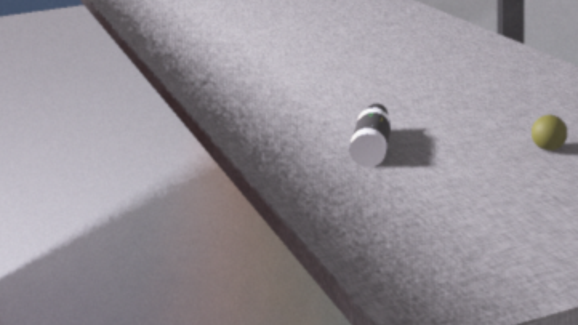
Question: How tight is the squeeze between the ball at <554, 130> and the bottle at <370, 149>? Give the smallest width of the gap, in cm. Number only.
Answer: 16.7

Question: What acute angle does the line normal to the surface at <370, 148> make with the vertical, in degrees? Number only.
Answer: 90

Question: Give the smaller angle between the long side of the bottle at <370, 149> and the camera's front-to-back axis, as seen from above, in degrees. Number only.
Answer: 11

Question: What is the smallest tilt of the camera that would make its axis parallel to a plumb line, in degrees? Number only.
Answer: 68

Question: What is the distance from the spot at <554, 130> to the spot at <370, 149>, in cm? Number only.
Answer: 21.3

